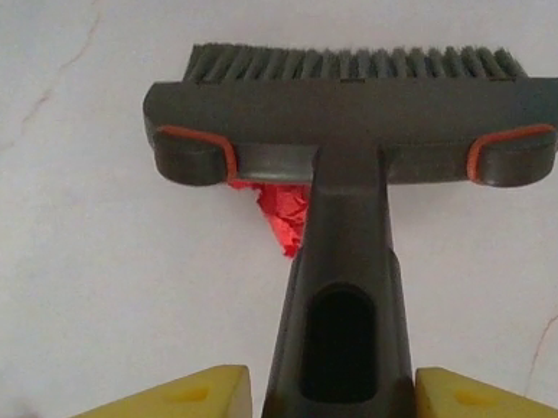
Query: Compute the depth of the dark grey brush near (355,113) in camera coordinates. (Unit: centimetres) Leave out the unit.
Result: 17.4
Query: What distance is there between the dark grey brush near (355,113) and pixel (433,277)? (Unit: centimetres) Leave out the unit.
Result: 10.9
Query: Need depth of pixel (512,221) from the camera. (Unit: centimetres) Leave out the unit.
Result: 25.2
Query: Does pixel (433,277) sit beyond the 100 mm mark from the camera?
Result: Yes
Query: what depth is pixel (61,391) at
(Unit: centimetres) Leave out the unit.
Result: 25.6
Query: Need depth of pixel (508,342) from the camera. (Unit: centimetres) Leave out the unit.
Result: 24.8
